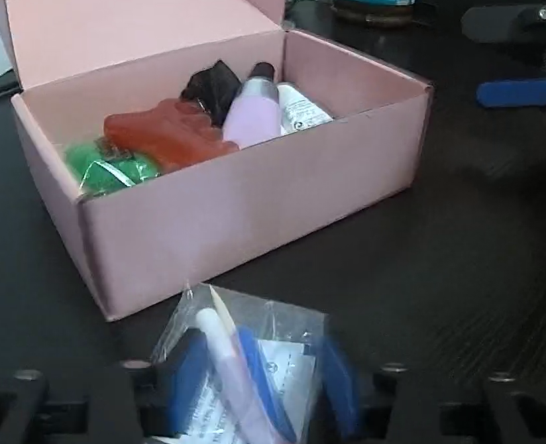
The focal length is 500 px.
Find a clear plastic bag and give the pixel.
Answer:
(242, 384)

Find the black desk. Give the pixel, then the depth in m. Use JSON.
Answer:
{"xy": [495, 272], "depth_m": 0.209}

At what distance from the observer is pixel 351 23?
543 mm

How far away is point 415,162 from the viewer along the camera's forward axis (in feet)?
0.839

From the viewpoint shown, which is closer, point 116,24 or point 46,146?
point 46,146

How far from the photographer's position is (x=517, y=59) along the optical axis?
1.688 ft

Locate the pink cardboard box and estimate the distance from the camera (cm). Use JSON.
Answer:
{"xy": [250, 199], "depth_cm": 19.0}

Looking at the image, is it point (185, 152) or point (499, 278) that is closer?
point (499, 278)

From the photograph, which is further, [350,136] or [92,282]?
[350,136]

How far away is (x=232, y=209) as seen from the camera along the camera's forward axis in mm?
186

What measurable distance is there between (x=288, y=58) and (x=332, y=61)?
39 mm

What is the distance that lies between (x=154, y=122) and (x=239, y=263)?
0.292ft

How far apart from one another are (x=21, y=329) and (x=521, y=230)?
0.240 metres

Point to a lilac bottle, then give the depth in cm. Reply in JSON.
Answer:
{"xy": [252, 114], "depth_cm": 26.2}

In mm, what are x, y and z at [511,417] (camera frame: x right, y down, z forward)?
(42, 34, 75)

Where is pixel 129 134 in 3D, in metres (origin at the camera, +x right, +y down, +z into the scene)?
(-0.070, -0.043, 0.234)

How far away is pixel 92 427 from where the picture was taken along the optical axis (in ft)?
0.240

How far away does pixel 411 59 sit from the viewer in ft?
1.473

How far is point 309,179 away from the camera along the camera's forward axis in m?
0.206

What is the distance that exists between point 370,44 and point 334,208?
318 mm

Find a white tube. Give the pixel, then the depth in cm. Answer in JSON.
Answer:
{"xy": [300, 107], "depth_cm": 28.5}

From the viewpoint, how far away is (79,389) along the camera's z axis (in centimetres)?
8.7
